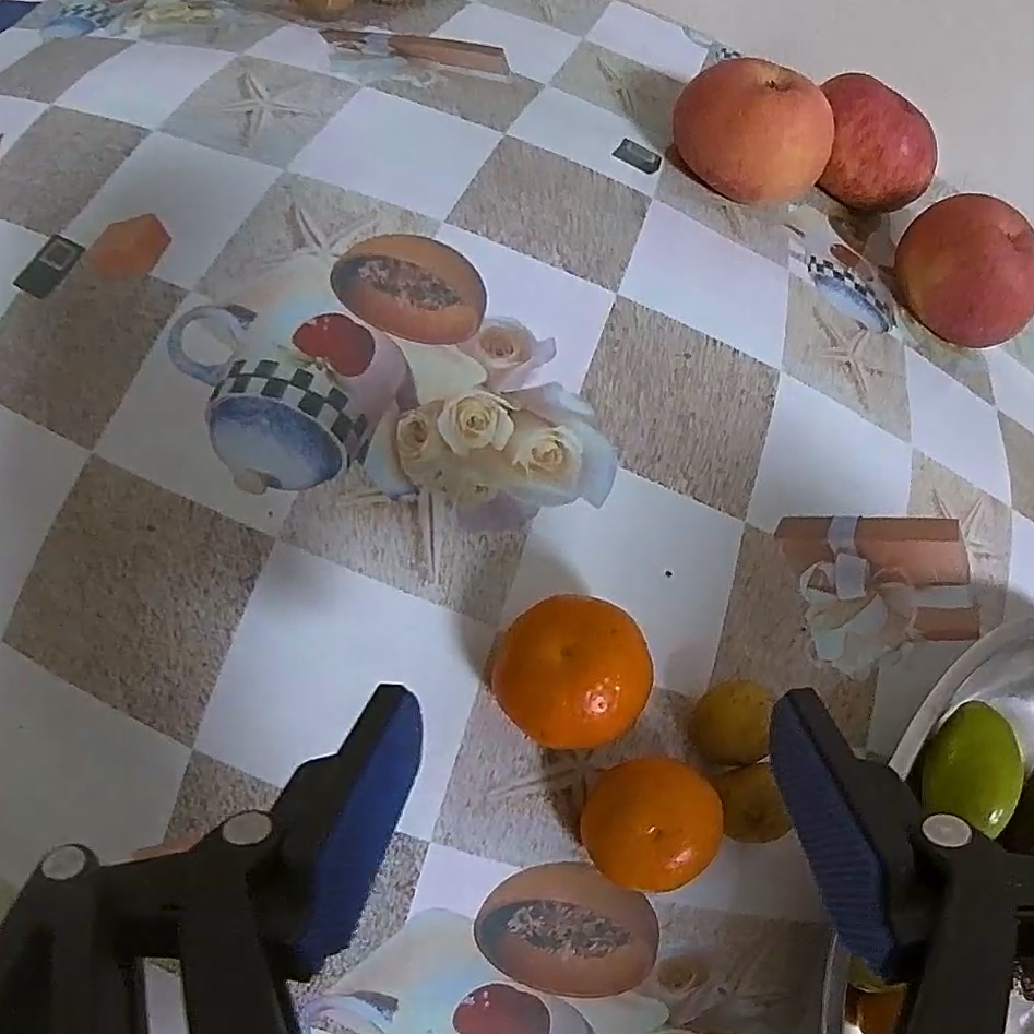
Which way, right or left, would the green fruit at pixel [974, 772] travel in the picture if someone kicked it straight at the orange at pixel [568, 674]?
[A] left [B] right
A

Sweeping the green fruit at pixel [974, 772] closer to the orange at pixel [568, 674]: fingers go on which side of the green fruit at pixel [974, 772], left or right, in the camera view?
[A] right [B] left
A

